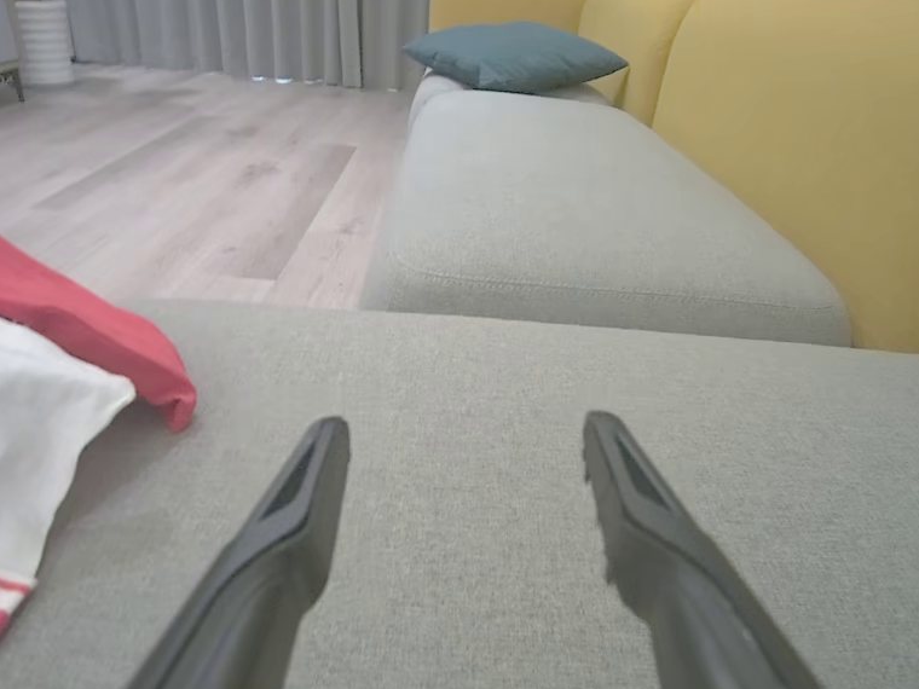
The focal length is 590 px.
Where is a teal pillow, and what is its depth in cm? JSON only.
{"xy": [514, 57], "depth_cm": 155.6}
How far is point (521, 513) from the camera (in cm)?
29.0
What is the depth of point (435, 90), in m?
1.630
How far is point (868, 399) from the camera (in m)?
0.408
